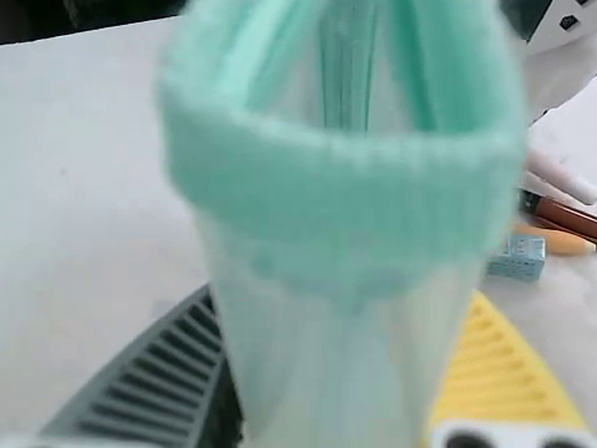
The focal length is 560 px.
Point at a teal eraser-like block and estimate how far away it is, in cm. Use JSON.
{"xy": [521, 259], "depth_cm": 26.9}
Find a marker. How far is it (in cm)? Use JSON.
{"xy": [562, 243], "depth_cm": 28.3}
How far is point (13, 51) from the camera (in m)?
0.434
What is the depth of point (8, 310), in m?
0.277
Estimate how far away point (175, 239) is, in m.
0.303
